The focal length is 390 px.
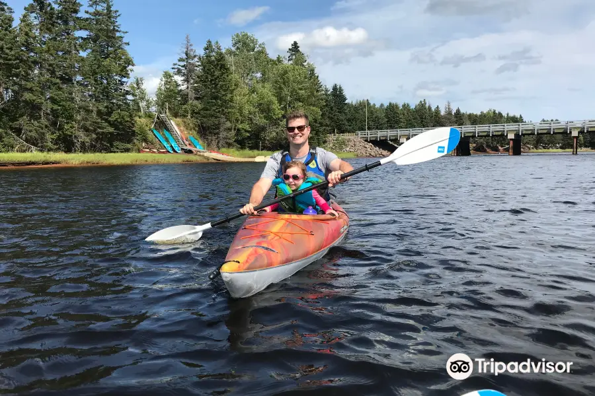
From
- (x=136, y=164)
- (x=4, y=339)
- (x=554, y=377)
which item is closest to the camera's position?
(x=554, y=377)

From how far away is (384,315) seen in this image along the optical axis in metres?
3.73

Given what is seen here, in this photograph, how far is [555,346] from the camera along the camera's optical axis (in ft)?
10.2

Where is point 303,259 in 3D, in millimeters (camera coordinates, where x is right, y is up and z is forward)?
(72, -788, 5031)

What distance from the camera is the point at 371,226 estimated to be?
8117 mm

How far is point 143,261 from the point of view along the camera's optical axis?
18.6ft

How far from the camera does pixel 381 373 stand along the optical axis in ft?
9.12

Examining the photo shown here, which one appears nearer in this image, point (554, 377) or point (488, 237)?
point (554, 377)

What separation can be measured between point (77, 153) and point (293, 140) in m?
36.3

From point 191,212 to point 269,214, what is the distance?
5.00 m

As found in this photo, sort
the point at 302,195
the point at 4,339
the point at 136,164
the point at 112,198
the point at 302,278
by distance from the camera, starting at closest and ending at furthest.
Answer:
the point at 4,339, the point at 302,278, the point at 302,195, the point at 112,198, the point at 136,164

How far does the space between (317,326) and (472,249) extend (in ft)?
11.4

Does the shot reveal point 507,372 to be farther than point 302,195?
No

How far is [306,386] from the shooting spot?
2654 millimetres

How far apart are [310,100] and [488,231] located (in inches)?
1873

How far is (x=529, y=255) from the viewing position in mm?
5594

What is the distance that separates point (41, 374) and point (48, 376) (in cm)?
6

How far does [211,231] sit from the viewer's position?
313 inches

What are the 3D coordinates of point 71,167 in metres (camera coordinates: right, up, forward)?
(-16.47, 2.19, 28.78)

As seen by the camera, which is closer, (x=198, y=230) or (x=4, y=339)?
(x=4, y=339)

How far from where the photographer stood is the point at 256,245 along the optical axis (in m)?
4.47

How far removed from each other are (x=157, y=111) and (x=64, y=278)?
5278 cm

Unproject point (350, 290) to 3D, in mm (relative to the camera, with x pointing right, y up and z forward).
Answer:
(601, -1042, 4457)
